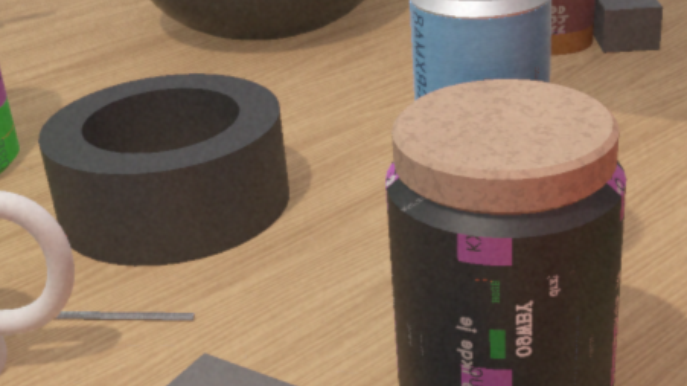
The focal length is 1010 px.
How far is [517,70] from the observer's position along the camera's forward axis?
0.362 metres

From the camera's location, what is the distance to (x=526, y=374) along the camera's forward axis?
32.2cm

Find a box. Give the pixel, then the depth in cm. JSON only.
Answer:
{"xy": [625, 12], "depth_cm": 64.3}

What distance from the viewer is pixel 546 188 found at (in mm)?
294

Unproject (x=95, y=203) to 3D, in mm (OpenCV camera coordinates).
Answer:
(-111, 5, 459)

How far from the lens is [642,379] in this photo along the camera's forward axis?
0.372m

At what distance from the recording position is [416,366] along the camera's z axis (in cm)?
34.3

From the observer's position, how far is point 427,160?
11.97 inches

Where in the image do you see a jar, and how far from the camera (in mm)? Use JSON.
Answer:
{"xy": [506, 260], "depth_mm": 302}

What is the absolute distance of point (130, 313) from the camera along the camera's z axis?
432 millimetres

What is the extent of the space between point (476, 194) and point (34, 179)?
0.332 m

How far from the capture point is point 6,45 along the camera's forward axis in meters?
0.755

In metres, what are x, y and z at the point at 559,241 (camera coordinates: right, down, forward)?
(0.065, 0.015, 0.300)

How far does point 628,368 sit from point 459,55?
0.442 ft
